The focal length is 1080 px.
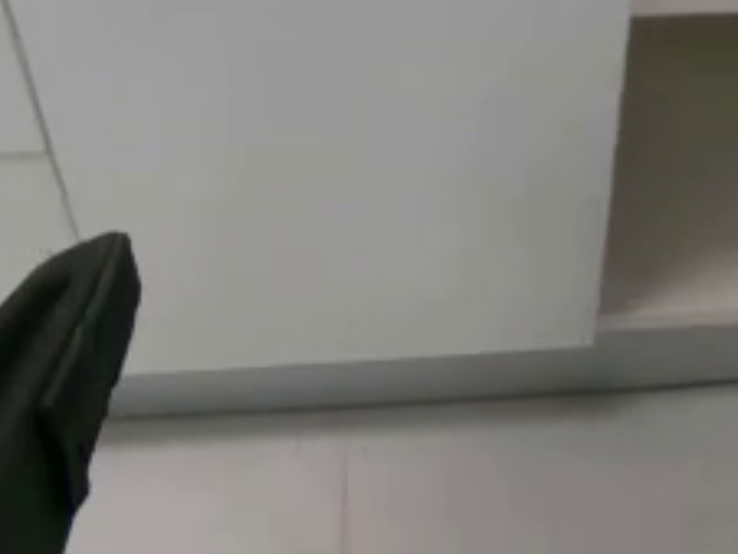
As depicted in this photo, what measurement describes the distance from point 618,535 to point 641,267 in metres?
0.214

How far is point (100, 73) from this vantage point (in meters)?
0.697

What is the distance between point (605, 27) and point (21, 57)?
0.363 meters

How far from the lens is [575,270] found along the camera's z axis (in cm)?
78.7

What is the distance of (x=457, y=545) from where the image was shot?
81.7cm

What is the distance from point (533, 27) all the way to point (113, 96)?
27.0 cm

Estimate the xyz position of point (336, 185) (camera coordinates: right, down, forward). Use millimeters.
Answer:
(-19, -62, 747)

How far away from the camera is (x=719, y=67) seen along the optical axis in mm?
1002

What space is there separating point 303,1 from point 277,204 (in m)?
0.149

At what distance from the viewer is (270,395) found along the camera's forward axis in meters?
0.902

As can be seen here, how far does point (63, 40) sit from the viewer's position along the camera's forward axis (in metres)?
0.684

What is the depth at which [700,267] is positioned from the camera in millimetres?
839

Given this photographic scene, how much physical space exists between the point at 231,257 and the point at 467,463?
0.259 meters

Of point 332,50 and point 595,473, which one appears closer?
point 332,50

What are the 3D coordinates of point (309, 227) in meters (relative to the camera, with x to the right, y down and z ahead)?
(-0.038, -0.033, 0.767)

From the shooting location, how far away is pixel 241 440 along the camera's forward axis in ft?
2.945

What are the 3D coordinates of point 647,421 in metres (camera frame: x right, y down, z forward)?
(0.238, 0.123, 0.882)

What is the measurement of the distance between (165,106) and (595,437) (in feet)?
1.420

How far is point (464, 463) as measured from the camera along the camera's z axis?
2.851ft
